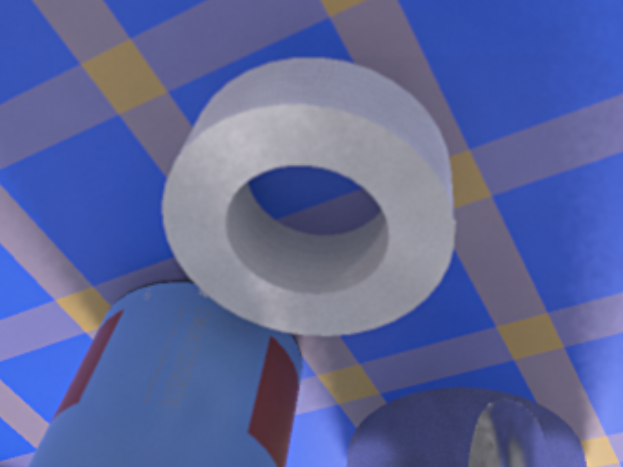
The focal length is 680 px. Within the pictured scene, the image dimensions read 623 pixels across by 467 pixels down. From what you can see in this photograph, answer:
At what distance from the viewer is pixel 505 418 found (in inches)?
5.45

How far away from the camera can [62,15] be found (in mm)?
131

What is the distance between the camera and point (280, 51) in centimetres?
13.0

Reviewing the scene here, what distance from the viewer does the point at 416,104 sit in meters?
0.131

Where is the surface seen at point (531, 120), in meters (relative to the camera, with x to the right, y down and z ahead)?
(0.044, -0.022, 0.132)

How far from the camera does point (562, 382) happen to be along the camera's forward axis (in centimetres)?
17.9

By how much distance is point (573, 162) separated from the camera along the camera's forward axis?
0.137 meters

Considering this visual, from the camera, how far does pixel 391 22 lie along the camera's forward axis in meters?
0.123

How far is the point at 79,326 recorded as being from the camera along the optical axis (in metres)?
0.188

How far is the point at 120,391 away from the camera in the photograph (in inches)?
5.62
